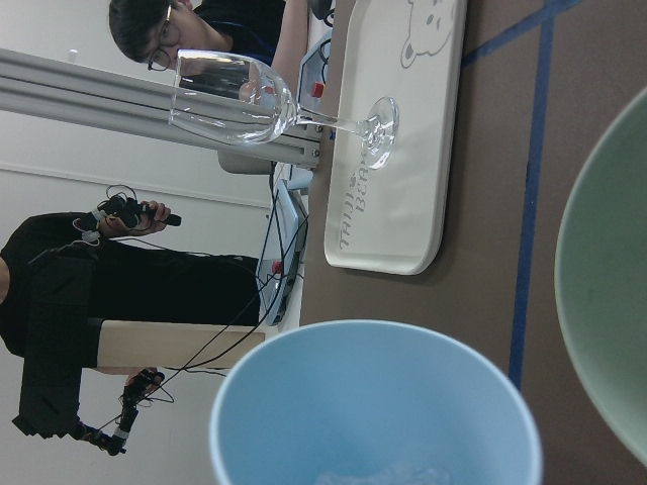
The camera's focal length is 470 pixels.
the point at x=480, y=61 depth estimate ... 328 millimetres
camera range to the point at x=30, y=238 ... 1478 millimetres
distance from camera to the point at x=505, y=464 ... 158 millimetres
